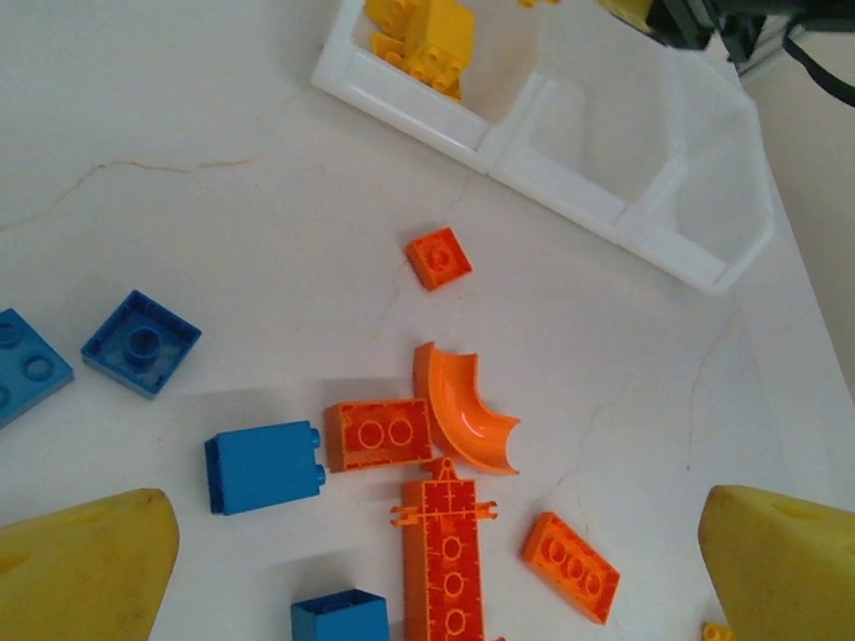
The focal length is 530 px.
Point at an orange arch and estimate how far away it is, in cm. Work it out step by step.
Pixel: (468, 428)
Opposite edges: (422, 346), (504, 473)
Apparent span = √((504 − 422)² + (473 − 346)²) = 151 px
Actual span ≈ 8.3 cm
Depth = focal length × actual span ÷ apparent span = 530 × 8.3 ÷ 151 = 29.1 cm
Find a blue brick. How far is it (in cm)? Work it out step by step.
Pixel: (143, 341)
Opposite edges: (116, 379), (163, 308)
Apparent span = √((163 − 116)² + (379 − 308)²) = 85 px
Actual span ≈ 3.3 cm
Depth = focal length × actual span ÷ apparent span = 530 × 3.3 ÷ 85 = 20.6 cm
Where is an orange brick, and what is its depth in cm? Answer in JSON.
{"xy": [556, 553], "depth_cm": 30.1}
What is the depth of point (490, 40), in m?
0.366
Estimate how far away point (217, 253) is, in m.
0.257
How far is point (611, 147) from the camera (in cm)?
41.5
